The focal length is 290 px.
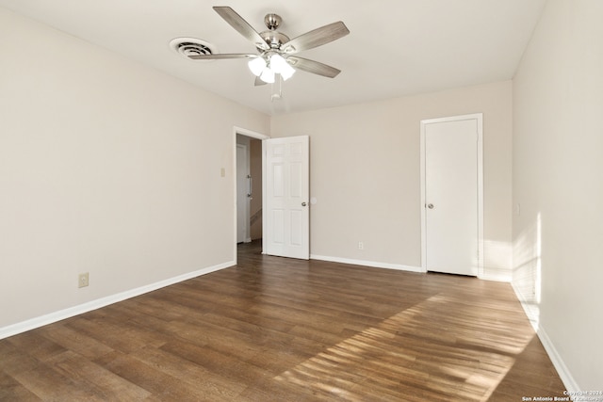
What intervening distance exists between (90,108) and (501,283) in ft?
16.4

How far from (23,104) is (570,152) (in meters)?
3.93

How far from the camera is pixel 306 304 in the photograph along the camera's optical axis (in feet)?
9.52

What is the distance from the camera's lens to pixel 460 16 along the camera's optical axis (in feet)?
7.62

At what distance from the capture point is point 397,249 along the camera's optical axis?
428cm

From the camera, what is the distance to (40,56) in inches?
96.3

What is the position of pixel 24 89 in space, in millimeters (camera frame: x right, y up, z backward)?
(-2277, 915, -2352)

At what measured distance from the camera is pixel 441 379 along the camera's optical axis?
1.72 meters

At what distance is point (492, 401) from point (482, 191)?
9.38 ft

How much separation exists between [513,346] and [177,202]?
11.9 feet

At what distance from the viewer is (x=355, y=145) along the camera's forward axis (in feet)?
15.0

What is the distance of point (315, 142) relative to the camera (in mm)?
4914

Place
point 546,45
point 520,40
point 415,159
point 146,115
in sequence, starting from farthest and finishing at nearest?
point 415,159, point 146,115, point 520,40, point 546,45

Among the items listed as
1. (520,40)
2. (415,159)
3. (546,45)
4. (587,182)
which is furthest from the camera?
(415,159)

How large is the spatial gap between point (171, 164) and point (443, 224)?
3.71 meters

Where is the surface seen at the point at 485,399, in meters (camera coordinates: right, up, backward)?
(1.00, -1.08, -1.55)

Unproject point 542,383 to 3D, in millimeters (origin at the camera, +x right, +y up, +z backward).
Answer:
(1412, -1072, -1675)

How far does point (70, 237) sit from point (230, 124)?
2554 mm

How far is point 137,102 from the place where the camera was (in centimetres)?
317

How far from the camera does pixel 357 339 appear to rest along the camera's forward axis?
219 cm

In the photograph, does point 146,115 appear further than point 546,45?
Yes

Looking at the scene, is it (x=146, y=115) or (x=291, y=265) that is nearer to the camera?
(x=146, y=115)

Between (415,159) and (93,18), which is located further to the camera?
(415,159)
